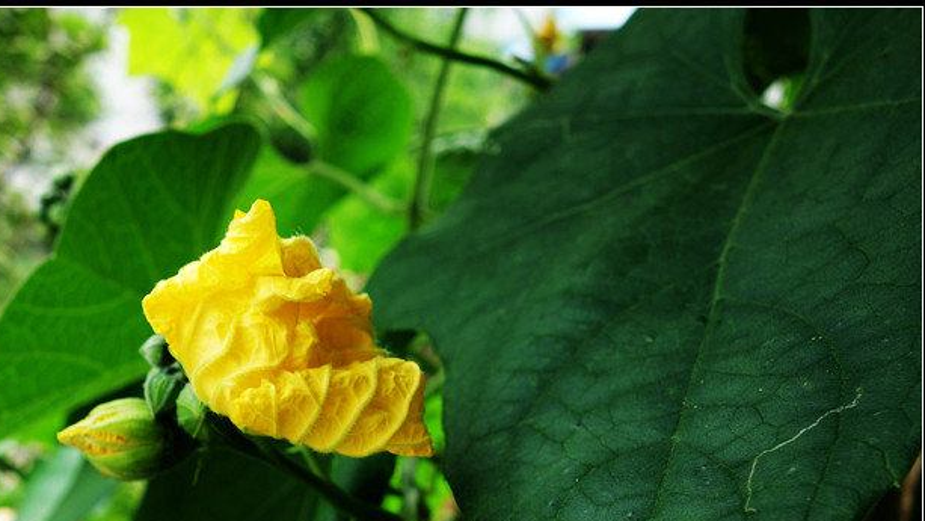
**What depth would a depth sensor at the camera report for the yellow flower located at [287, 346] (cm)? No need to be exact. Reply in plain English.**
Measured from the camera, the yellow flower located at [287, 346] is 17 centimeters away.

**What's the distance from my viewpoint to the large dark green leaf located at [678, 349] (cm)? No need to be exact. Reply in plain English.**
Along the camera's viewing axis, the large dark green leaf located at [678, 349] is 19 centimeters out.

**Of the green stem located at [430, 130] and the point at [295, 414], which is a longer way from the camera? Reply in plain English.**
Between the green stem located at [430, 130] and the point at [295, 414], the one lying at greater depth is the green stem located at [430, 130].

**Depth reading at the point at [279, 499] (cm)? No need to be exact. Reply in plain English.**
The estimated depth of the point at [279, 499] from the camera is 26 centimeters.

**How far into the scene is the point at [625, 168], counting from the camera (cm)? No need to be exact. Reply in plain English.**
The camera sees the point at [625, 168] at a depth of 24 centimeters.

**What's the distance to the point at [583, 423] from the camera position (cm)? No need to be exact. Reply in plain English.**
In this image, the depth of the point at [583, 423] is roughly 18 centimeters.

